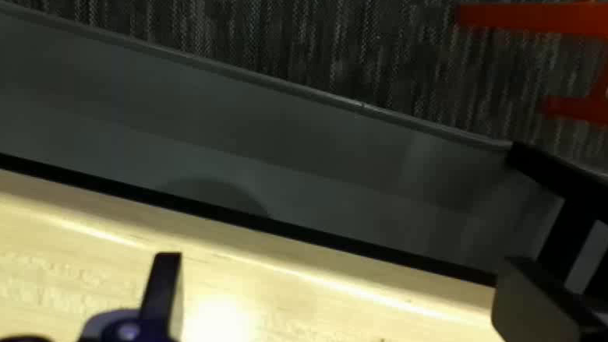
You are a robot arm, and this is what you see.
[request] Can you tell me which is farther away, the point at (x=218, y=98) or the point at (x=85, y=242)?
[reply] the point at (x=218, y=98)
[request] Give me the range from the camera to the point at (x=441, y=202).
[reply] ~1.148 meters
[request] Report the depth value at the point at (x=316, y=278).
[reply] ~0.294 meters
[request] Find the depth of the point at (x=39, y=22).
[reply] ~1.012 meters
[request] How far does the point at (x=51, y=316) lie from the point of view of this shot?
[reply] ~0.287 meters
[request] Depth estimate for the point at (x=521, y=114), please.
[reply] ~1.137 meters
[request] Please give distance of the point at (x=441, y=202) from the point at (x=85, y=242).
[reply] ~0.946 meters
